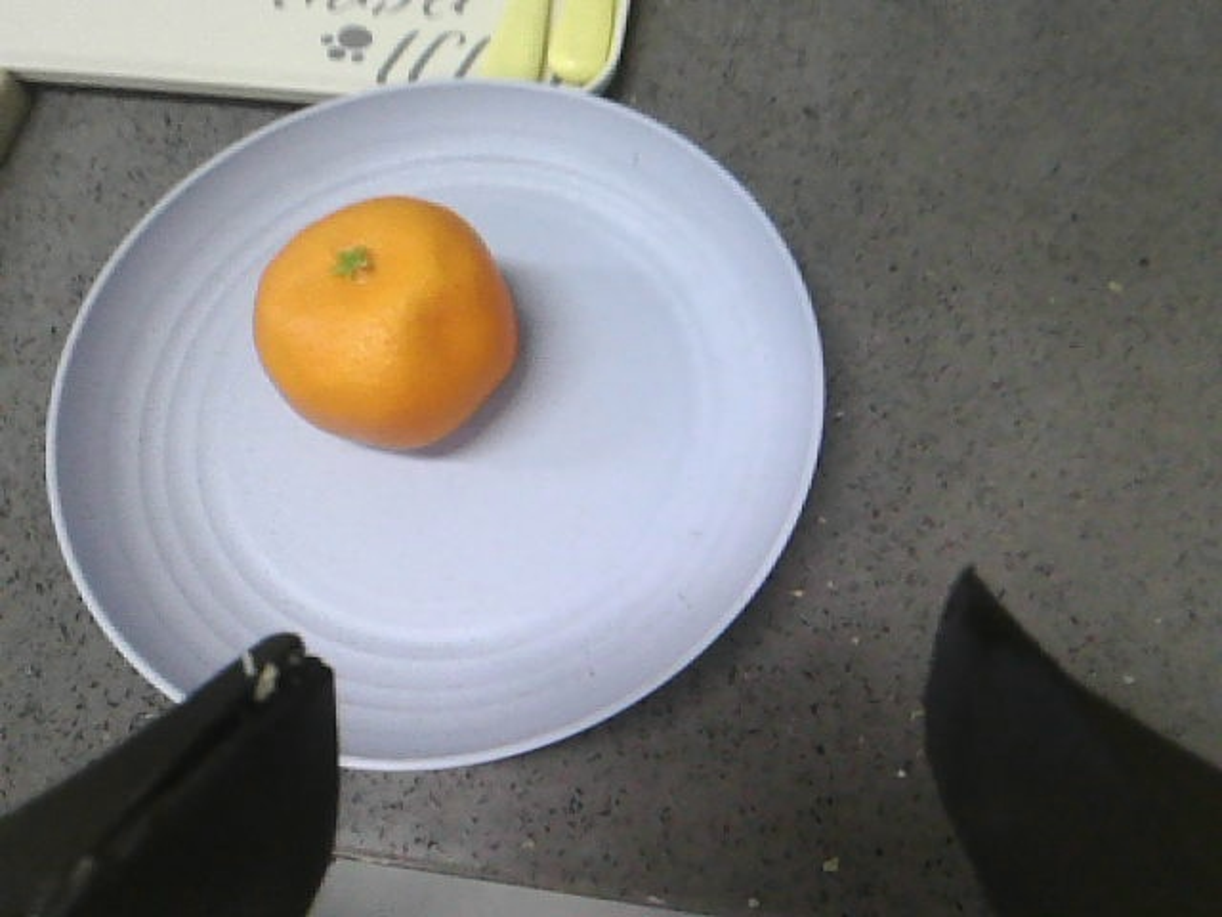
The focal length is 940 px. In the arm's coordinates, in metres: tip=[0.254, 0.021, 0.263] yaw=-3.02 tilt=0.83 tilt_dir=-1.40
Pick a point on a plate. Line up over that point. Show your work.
Plate: pixel (499, 583)
Where the gripper would land: (659, 817)
Error right in the image ≈ -0.045 m
Error up in the image ≈ 0.064 m
Image right, in the arm's axes = (cos(yaw), sin(yaw)) = (cos(-3.02), sin(-3.02)) = (-0.993, -0.121)
Image up, in the arm's axes = (-sin(yaw), cos(yaw)) = (0.121, -0.993)
Move = error right × image right + error up × image up = -0.045 × (-0.993, -0.121) + 0.064 × (0.121, -0.993) = (0.052, -0.058) m
New position = tip + move = (0.254, 0.021) + (0.052, -0.058) = (0.306, -0.037) m
Distance to move = √(0.052² + (-0.058)²) = 0.078 m
Lined up already (within 0.02 m)? 0.078 ≥ 0.02, so no
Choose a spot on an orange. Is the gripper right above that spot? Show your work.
Orange: pixel (384, 304)
Where the gripper would land: (659, 817)
Error right in the image ≈ -0.066 m
Error up in the image ≈ 0.121 m
Image right, in the arm's axes = (cos(yaw), sin(yaw)) = (cos(-3.02), sin(-3.02)) = (-0.993, -0.121)
Image up, in the arm's axes = (-sin(yaw), cos(yaw)) = (0.121, -0.993)
Move = error right × image right + error up × image up = -0.066 × (-0.993, -0.121) + 0.121 × (0.121, -0.993) = (0.080, -0.112) m
New position = tip + move = (0.254, 0.021) + (0.080, -0.112) = (0.334, -0.091) m
Distance to move = √(0.080² + (-0.112)²) = 0.138 m
Lined up (within 0.02 m)? 0.138 ≥ 0.02, so no
